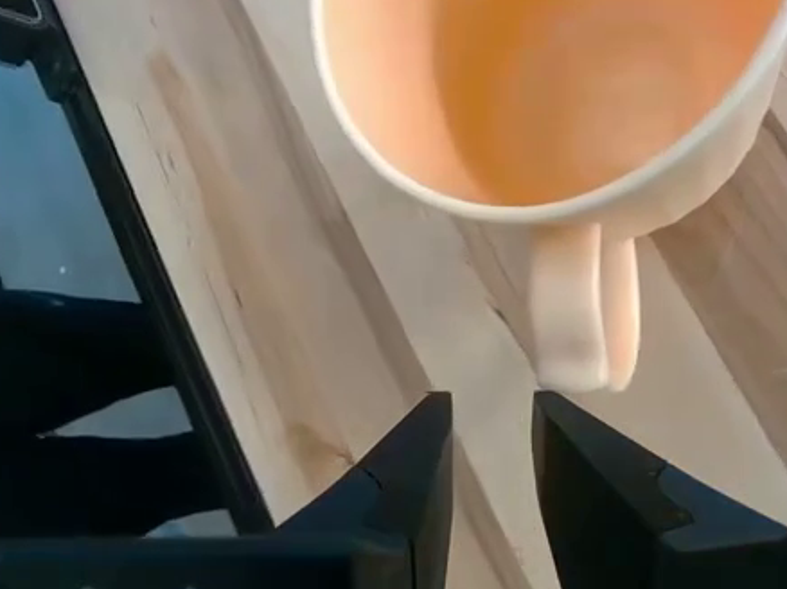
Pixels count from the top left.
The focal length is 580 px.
**To aim at the mug at (554, 110), where should the TCP go, across and up or down?**
2.4 centimetres to the right, 5.2 centimetres up.

**In the direction the gripper is pointing, how far off is the mug at (554, 110)?**
About 10.3 centimetres.

